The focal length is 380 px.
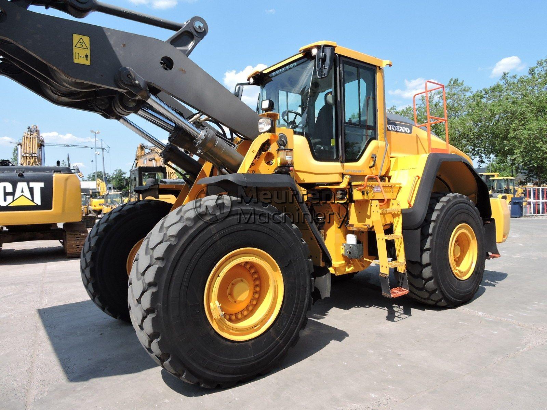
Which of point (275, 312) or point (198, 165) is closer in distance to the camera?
point (275, 312)

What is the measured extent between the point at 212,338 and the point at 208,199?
3.20ft

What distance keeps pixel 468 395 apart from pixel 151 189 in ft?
12.7

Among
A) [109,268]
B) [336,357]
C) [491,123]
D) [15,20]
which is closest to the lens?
[15,20]

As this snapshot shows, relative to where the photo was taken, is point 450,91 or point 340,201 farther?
point 450,91

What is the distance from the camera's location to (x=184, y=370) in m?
2.49

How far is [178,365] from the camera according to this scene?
8.11ft

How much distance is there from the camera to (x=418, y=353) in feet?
10.6

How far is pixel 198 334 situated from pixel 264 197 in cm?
149

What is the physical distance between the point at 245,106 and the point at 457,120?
31.5 metres

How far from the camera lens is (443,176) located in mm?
5516

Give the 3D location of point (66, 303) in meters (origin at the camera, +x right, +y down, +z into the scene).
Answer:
(-2.76, 1.31, 5.12)

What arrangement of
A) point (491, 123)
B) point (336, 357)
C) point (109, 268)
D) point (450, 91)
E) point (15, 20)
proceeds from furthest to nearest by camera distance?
1. point (450, 91)
2. point (491, 123)
3. point (109, 268)
4. point (336, 357)
5. point (15, 20)

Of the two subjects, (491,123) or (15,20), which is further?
(491,123)

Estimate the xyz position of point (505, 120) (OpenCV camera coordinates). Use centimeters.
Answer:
(1717, -625, 2844)

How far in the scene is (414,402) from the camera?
2498 mm

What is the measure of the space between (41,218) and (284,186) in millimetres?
7704

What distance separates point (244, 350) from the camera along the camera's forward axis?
2.72 m

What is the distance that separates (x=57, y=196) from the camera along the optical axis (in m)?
8.79

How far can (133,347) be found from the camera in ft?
11.5

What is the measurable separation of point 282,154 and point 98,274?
2.24 m

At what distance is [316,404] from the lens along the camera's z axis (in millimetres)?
2486

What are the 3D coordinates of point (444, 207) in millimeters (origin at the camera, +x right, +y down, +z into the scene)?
(2014, 34, 4516)
